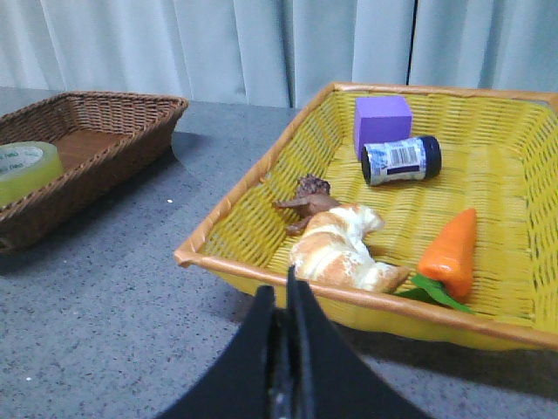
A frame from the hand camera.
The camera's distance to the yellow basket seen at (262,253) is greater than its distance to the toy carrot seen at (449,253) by 6.1 cm.
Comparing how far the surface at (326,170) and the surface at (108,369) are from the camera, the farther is the surface at (326,170).
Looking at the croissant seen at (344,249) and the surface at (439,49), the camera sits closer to the croissant seen at (344,249).
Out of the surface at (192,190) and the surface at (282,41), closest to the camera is the surface at (192,190).
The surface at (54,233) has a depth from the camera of 45.8 cm.
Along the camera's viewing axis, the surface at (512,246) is 38.7 cm out.
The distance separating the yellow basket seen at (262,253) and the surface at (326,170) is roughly 17.4 cm.
